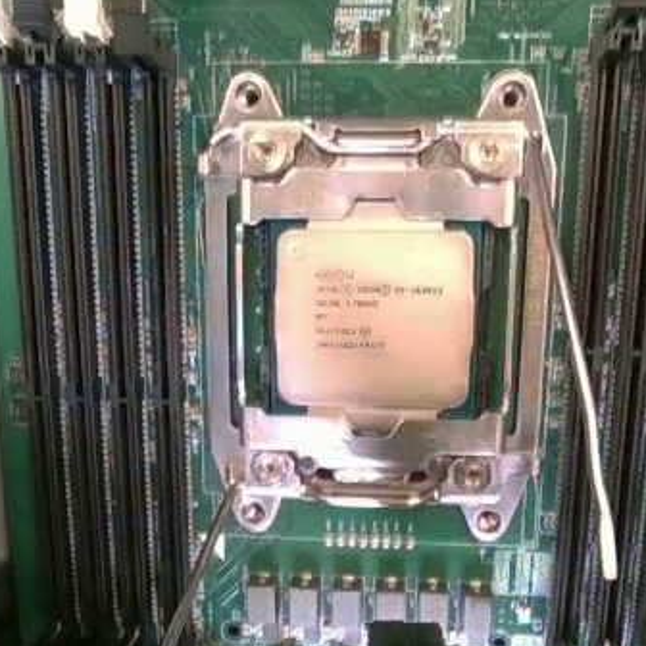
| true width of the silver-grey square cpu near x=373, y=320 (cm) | 4.3 |
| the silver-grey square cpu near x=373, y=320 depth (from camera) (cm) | 16.3 |
